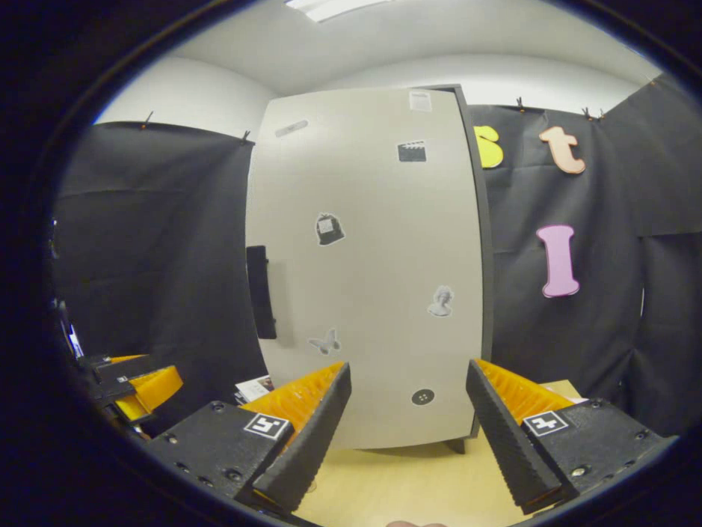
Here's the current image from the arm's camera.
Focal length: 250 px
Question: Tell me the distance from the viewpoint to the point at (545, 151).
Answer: 580 mm, roughly.

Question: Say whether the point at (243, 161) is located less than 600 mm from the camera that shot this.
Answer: No.

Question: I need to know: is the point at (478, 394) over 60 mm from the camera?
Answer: Yes.

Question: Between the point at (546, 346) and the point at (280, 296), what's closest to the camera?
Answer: It's the point at (280, 296).

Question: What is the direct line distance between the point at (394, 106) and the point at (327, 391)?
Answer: Around 395 mm.

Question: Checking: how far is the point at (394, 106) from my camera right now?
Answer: I'd say 286 mm.

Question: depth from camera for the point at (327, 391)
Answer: It's roughly 118 mm from the lens.

